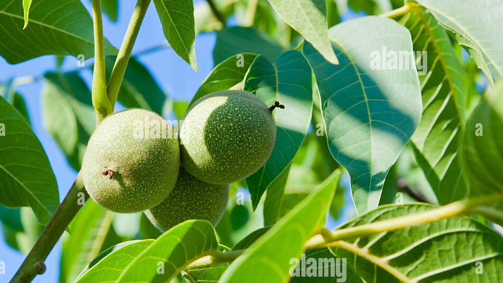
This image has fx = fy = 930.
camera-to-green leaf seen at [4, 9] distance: 45 cm.
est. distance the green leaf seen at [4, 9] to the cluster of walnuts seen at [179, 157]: 12 cm.
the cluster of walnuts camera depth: 40 cm.
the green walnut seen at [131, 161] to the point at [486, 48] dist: 16 cm.
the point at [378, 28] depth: 41 cm.
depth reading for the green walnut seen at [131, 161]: 38 cm.
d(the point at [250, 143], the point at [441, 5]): 12 cm.
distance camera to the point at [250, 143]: 39 cm.
